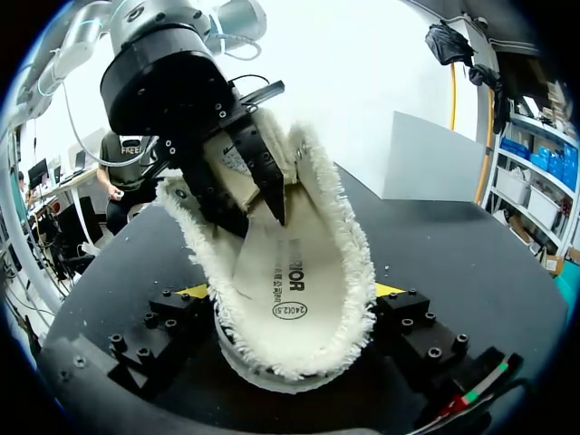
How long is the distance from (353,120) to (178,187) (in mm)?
357

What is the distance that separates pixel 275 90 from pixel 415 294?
0.520ft

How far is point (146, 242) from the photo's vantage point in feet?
0.542

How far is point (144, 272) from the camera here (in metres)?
0.127

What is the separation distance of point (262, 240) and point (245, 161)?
6.0 centimetres

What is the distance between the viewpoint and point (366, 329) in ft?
0.207

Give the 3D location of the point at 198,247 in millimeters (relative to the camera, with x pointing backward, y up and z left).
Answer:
(-97, -18, 52)

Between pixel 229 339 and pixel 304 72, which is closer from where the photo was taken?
pixel 229 339

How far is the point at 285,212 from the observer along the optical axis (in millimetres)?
154

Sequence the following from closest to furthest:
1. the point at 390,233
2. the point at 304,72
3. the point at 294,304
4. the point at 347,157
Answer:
the point at 294,304, the point at 390,233, the point at 347,157, the point at 304,72

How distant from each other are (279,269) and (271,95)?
12.5 centimetres

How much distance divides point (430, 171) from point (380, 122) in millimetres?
123

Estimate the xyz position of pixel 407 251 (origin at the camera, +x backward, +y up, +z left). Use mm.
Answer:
(-163, -36, -116)

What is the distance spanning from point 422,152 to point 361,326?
0.971ft

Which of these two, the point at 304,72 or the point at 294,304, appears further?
the point at 304,72

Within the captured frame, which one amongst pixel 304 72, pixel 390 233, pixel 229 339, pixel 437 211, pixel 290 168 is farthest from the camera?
pixel 304 72

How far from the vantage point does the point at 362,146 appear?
1.084 feet

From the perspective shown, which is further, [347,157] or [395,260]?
[347,157]

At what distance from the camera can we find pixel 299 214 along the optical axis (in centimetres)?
14.9

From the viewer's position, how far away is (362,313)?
7.0 centimetres

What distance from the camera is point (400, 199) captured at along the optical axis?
278 mm

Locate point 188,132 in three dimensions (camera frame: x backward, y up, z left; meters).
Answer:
(-0.117, 0.061, 0.077)

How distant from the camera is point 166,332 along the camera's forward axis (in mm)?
53
